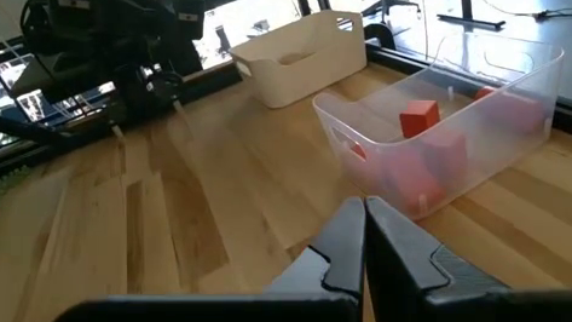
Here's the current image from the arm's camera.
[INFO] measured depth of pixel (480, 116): 11.5 inches.
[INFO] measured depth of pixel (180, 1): 22.1 inches.
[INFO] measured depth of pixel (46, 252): 17.9 inches.
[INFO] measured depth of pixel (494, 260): 10.4 inches.
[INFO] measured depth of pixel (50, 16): 19.3 inches.
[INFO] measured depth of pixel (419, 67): 21.3 inches.
